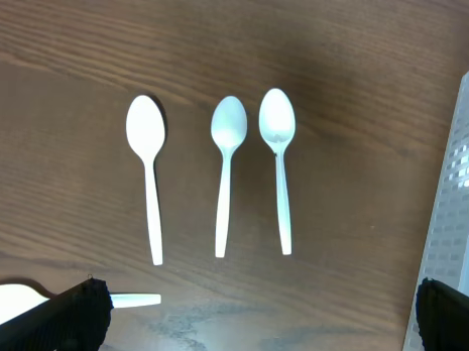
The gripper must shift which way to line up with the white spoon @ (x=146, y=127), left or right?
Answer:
left
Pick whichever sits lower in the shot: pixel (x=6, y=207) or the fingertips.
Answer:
the fingertips
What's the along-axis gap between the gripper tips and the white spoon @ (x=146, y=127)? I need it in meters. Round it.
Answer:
0.25
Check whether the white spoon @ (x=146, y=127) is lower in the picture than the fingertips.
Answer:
no
